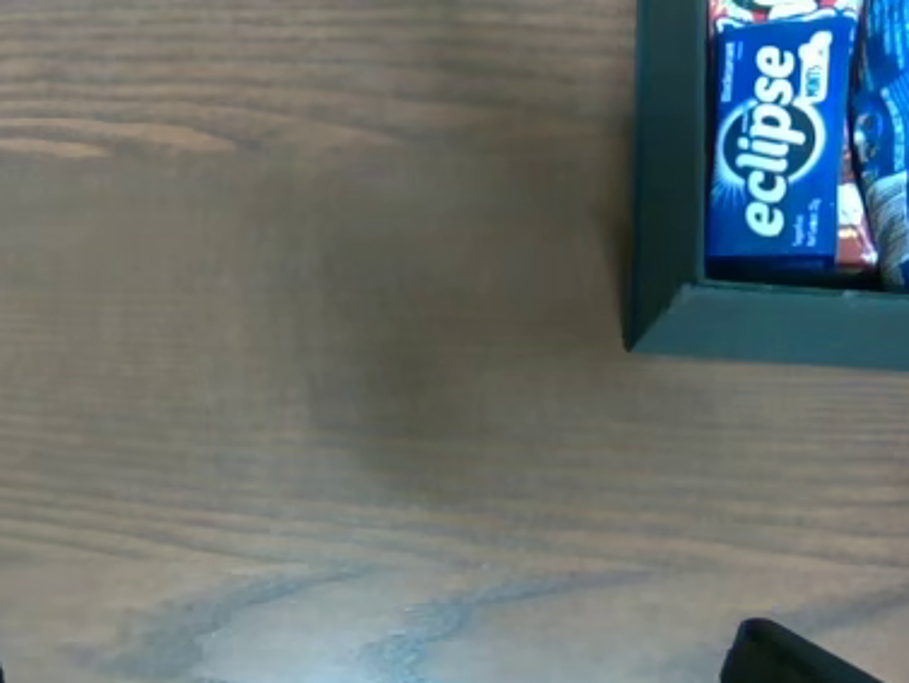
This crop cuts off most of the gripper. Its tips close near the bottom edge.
Query: vertical gripper-frame offset to the eclipse packet at (775,153)? Tell me briefly.
Result: About 1.2 inches up.
Query: How far to the side of the end effector does the eclipse packet at (775,153) lie? Tell me briefly.
Result: 5.2 inches to the right, roughly.
Query: Along the line the hand is pointing, how far ahead of the fingertips does the eclipse packet at (775,153) lie? Tell me briefly.
Result: 7.1 inches from the fingertips.
